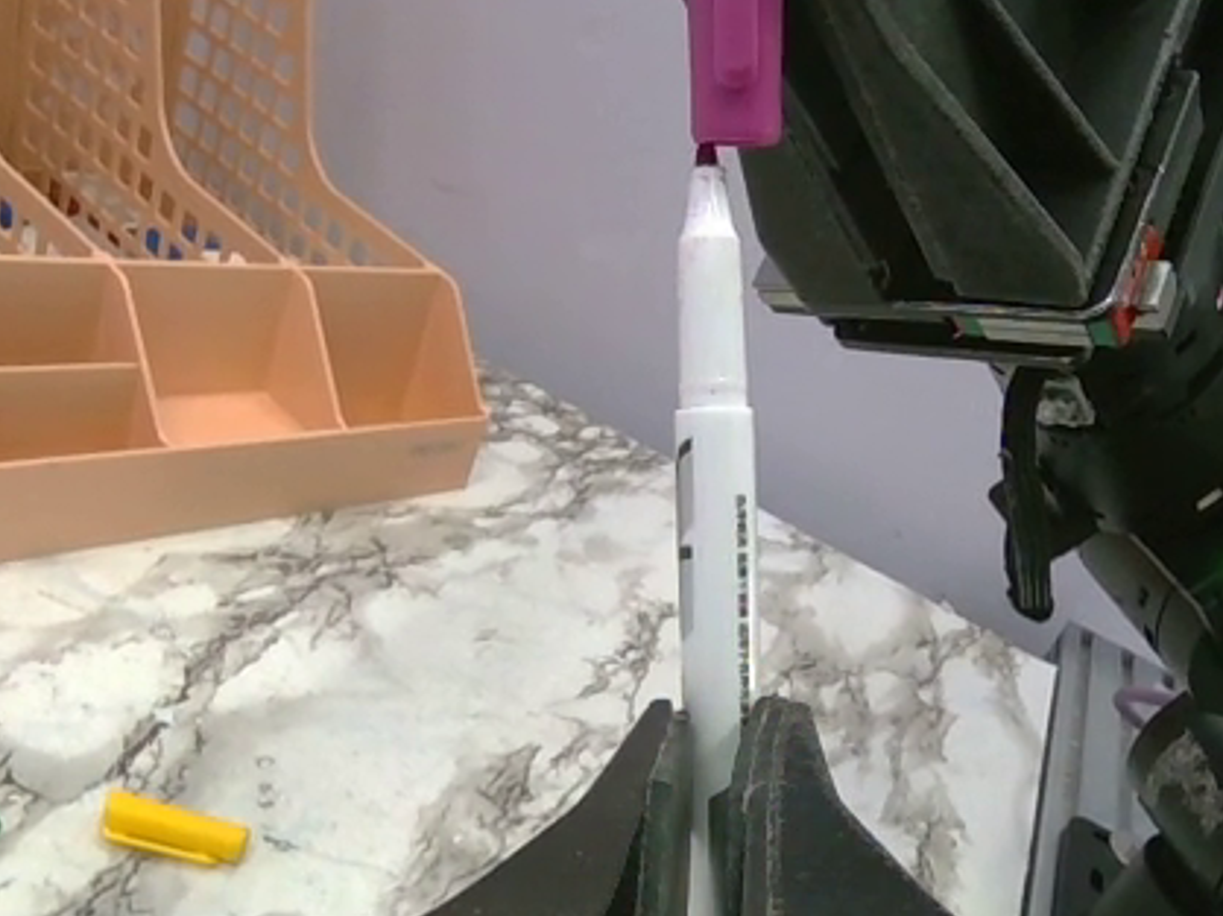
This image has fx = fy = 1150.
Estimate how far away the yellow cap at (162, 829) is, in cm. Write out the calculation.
Real span ≈ 4.1 cm
Endpoints: (104, 812), (244, 853)
Span in the image = √((244 − 104)² + (853 − 812)²) = 146 px
Distance from the camera = focal length × real span ÷ span in the image = 1150 × 4.1 ÷ 146 = 32.3 cm
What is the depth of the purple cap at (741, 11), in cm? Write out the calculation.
Real span ≈ 1.1 cm
Endpoints: (689, 11), (782, 11)
Span in the image = 782 − 689 = 93 px
Distance from the camera = focal length × real span ÷ span in the image = 1150 × 1.1 ÷ 93 = 13.6 cm
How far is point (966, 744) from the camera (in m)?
0.58
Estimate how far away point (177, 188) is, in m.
0.54
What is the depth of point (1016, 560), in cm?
29.9
